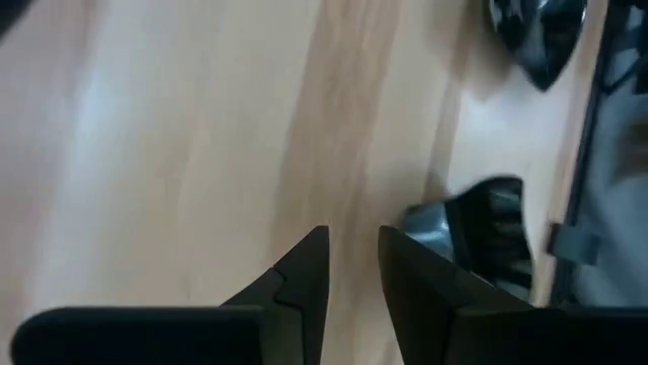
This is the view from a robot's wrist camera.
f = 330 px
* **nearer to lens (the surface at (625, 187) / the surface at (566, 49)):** The surface at (566, 49)
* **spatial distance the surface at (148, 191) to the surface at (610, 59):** 33.9 cm
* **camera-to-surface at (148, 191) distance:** 13.8 cm
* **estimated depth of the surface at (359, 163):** 17.7 cm
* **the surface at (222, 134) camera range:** 14.9 cm
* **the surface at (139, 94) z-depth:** 13.5 cm
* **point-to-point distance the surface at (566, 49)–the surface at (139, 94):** 24.4 cm
